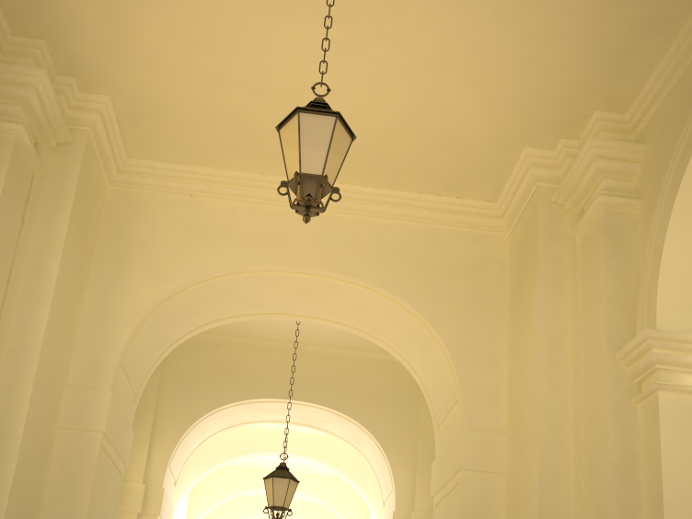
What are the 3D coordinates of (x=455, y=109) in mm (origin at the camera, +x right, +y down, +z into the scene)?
(1026, -1369, 7911)

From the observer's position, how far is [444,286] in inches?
349

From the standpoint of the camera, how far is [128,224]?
885 cm

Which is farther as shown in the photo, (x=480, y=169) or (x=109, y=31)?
(x=480, y=169)

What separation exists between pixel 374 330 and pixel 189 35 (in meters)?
3.99

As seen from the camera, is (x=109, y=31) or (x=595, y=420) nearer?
(x=595, y=420)

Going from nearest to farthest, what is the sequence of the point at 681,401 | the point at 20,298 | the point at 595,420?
the point at 681,401 → the point at 595,420 → the point at 20,298

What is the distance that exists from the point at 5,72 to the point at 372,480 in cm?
1259

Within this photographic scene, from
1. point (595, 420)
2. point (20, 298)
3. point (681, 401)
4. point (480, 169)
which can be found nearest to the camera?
point (681, 401)

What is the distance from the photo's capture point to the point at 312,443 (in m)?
17.7

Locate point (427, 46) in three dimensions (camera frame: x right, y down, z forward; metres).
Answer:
(0.69, -1.77, 7.25)

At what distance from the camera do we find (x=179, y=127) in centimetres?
846

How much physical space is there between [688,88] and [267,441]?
12.9 metres

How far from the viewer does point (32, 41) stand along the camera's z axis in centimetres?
751

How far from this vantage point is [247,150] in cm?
871

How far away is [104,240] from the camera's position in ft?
28.6

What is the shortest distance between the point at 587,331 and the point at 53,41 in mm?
5398

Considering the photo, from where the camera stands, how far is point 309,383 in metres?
12.9

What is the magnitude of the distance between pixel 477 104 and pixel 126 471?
25.0 ft

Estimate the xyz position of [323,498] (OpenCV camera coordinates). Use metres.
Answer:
(-0.60, 6.35, 20.91)

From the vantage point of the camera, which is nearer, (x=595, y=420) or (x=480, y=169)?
(x=595, y=420)

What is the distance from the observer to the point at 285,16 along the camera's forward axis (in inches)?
279

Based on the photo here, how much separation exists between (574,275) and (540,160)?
1281 millimetres
